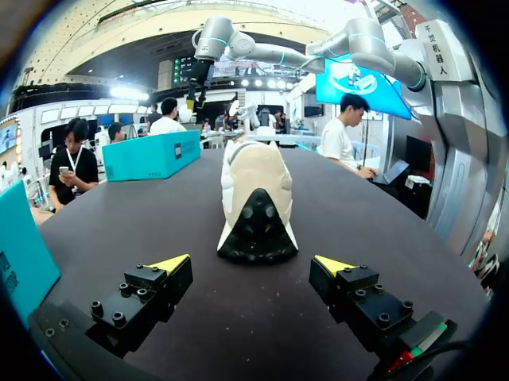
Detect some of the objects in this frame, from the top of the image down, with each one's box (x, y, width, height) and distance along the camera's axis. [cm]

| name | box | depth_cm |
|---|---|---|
| large blue screen | [316, 55, 95, 65] | 115.5 |
| black monitor | [304, 105, 20, 12] | 523.2 |
| black monitor | [119, 114, 15, 11] | 442.1 |
| teal box | [103, 130, 97, 52] | 44.3 |
| white shoe | [218, 140, 79, 122] | 15.2 |
| silver laptop | [372, 160, 38, 25] | 107.1 |

